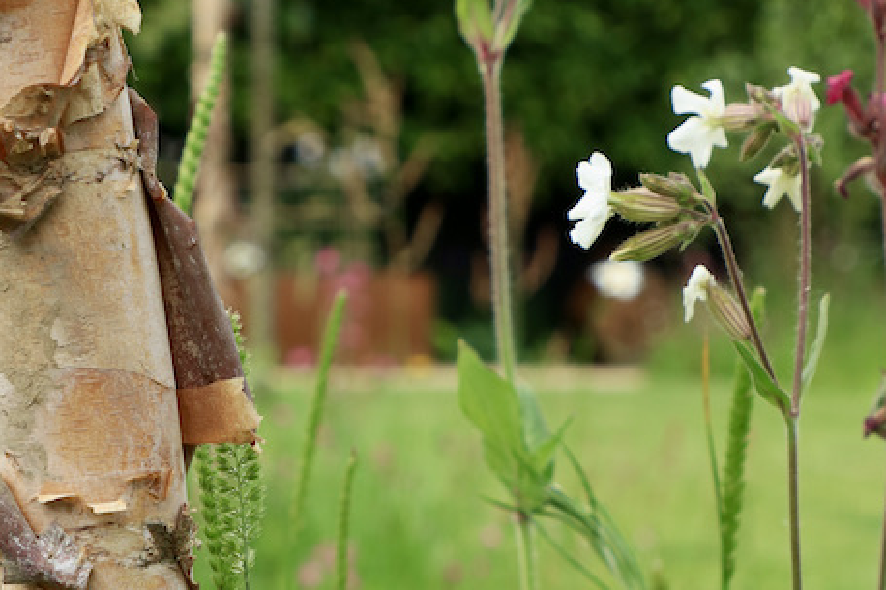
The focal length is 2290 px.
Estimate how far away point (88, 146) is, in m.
0.695
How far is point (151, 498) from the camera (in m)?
0.708
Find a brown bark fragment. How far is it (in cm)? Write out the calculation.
Pixel: (200, 333)
Endpoints: (159, 186), (227, 445)
Span in pixels = sqrt((227 - 159)**2 + (445 - 186)**2) = 268 px
Physical span ~ 8.6 cm
Depth = focal length * physical span / span in pixels = 2290 * 8.6 / 268 = 73.5 cm
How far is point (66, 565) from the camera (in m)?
0.692
